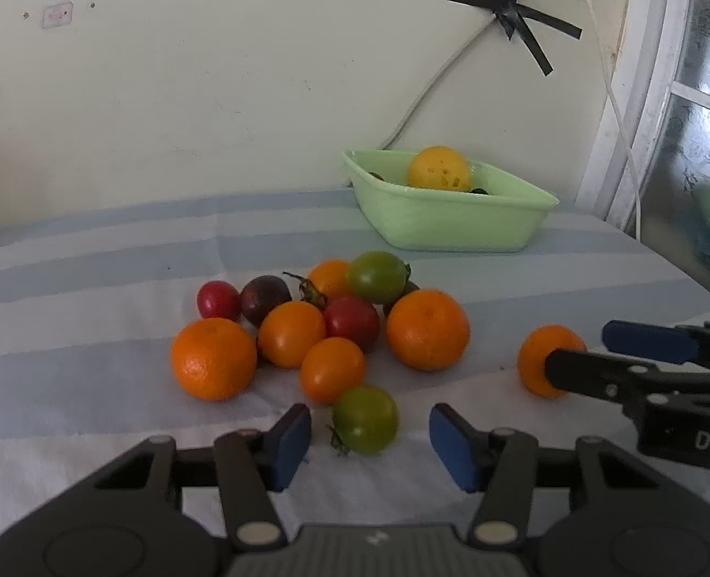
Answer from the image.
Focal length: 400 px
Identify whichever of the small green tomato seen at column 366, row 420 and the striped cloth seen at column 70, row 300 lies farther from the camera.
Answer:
The striped cloth.
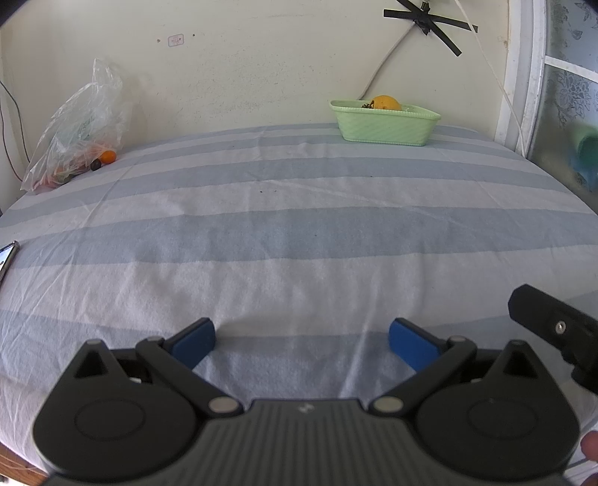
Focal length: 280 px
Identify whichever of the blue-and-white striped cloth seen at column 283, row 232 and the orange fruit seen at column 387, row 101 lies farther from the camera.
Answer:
The orange fruit.
